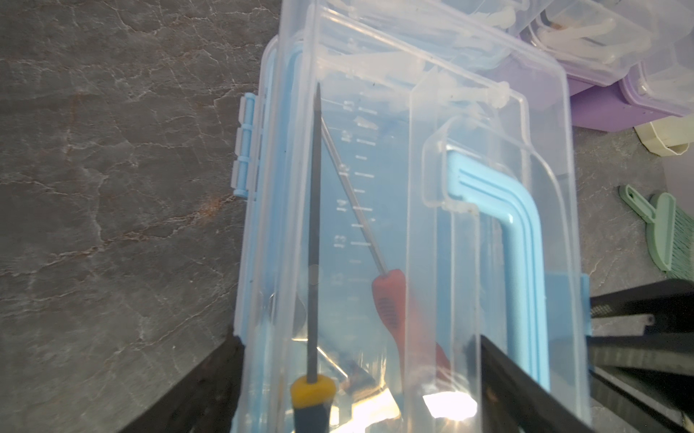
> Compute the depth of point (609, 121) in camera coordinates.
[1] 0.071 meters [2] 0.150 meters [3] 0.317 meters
[3] 0.317 meters
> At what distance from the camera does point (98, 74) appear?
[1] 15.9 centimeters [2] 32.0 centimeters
[1] 15.9 centimeters
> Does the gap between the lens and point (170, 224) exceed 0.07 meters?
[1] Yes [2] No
[1] Yes
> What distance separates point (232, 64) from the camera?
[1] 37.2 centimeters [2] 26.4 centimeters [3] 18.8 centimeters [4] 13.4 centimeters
[3] 18.8 centimeters
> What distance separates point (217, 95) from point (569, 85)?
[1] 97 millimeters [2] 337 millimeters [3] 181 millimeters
[2] 337 millimeters
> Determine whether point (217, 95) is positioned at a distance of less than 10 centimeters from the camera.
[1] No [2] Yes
[1] No
